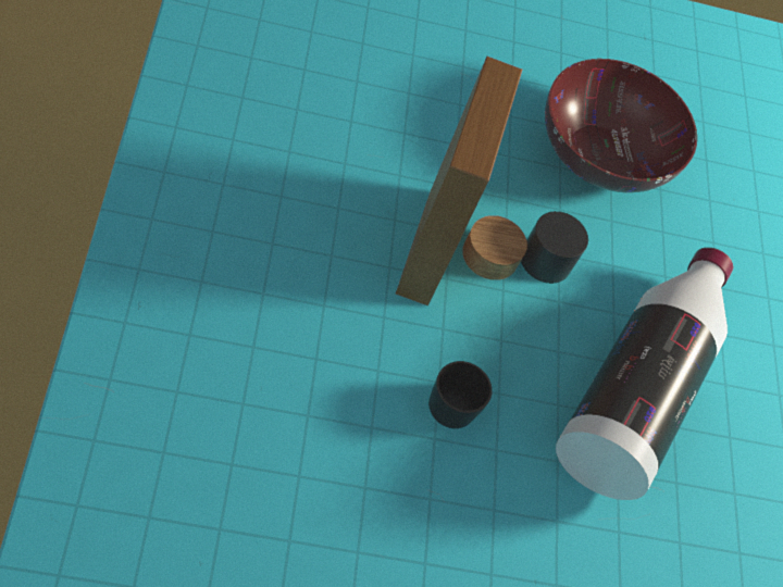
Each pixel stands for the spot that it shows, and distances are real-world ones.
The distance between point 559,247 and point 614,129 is 16.9 centimetres.
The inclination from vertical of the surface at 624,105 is 45°.
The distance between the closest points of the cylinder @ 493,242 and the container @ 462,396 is 9.2 centimetres.
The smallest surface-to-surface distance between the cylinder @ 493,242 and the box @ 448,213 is 1.1 centimetres.
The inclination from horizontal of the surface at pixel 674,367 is 12°.
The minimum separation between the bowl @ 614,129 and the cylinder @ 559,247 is 4.3 centimetres.
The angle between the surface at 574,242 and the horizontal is 0°.
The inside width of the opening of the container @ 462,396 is 3.5 centimetres.
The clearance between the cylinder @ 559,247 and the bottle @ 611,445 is 5.2 centimetres.
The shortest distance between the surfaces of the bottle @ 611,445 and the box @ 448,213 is 12.3 centimetres.
